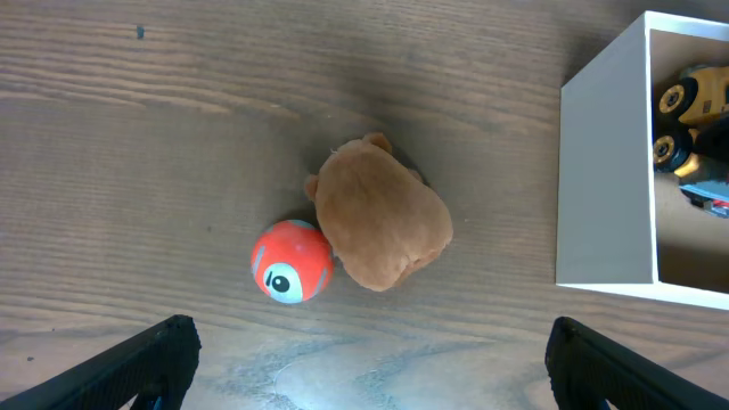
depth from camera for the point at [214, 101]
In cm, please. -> 32.5 cm from the camera.
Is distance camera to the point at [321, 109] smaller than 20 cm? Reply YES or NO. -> NO
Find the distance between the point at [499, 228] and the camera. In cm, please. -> It's 31.7 cm away.
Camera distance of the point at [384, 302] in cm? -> 29.8 cm from the camera.
